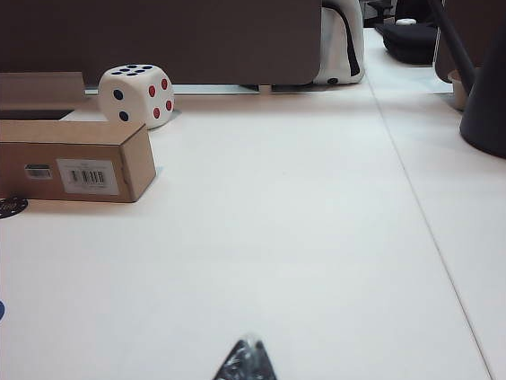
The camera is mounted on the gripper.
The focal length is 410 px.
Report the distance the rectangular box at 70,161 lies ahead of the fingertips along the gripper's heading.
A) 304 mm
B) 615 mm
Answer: A
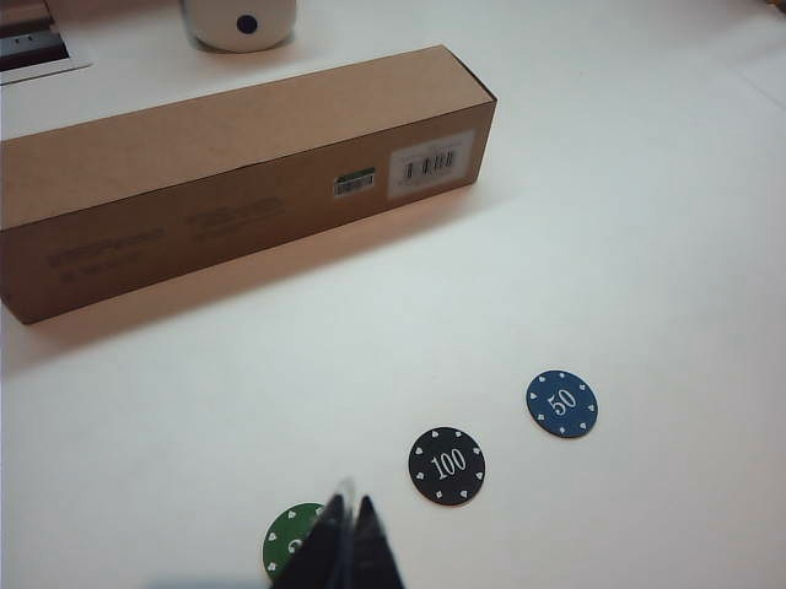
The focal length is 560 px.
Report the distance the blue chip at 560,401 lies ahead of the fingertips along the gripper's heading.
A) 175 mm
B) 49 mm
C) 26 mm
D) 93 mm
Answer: A
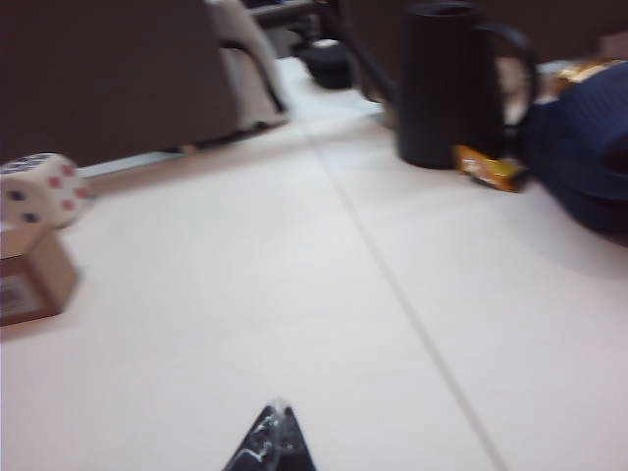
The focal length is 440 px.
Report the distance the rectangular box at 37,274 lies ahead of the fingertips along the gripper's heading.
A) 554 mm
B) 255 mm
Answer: B
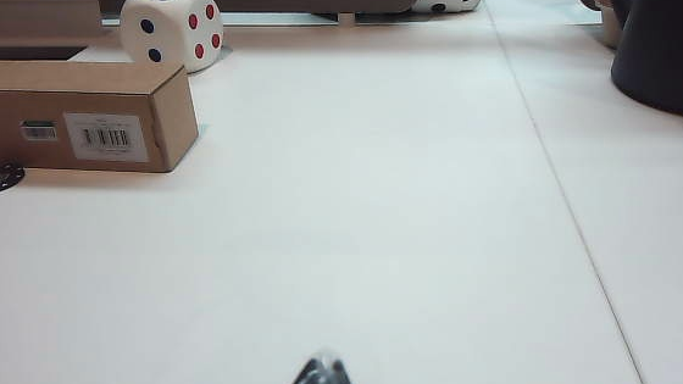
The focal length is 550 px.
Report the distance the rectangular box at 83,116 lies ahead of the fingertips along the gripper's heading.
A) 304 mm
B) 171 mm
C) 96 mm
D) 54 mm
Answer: A
